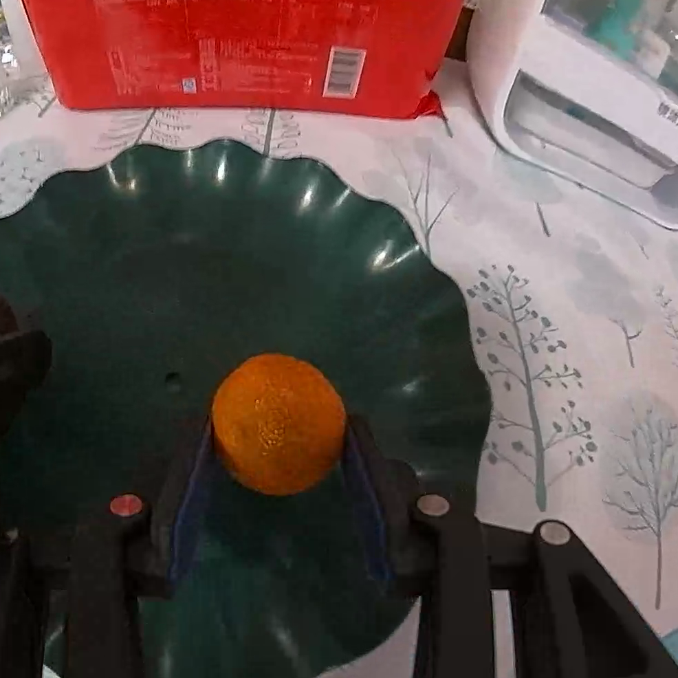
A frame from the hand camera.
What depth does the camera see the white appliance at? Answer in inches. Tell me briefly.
I'd estimate 6.3 inches.
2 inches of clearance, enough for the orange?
yes
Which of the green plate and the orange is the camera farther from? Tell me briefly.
I think the green plate.
